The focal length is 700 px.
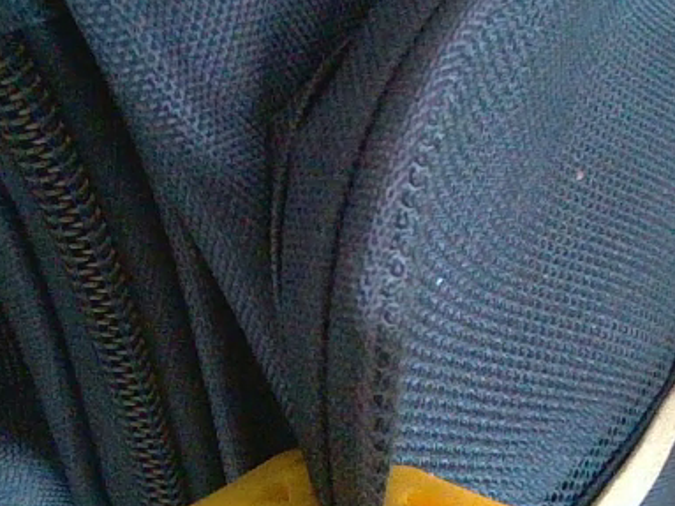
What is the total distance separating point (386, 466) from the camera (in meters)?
0.07

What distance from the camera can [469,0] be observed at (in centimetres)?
8.5

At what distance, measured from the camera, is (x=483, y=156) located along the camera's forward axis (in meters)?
0.09

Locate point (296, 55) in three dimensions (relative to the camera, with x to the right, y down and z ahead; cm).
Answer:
(-0.5, -2.4, 8.5)

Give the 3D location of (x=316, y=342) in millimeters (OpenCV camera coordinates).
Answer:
(-2, 10, 75)

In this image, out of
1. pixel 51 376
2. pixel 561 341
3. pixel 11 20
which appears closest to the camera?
pixel 11 20

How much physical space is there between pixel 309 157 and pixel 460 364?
0.119 feet

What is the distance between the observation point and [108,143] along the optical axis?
0.08 m

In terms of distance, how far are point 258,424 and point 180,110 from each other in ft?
0.14

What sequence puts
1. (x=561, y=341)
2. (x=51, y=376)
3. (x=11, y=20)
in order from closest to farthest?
(x=11, y=20)
(x=51, y=376)
(x=561, y=341)

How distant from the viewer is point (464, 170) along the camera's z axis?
0.09 metres

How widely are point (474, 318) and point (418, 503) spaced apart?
2.8 cm

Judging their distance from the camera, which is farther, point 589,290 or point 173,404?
point 589,290

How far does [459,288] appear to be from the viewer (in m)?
0.09

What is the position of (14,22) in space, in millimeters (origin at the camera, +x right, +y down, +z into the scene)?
(-34, -24, 73)

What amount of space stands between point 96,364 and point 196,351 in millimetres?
14

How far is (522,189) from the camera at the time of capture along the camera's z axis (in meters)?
0.10

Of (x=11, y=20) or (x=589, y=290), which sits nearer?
(x=11, y=20)

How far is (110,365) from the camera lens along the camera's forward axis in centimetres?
9.1

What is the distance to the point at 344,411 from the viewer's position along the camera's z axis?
7.4cm

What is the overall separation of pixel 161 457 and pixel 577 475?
0.08m

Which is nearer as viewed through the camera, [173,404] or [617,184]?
[173,404]
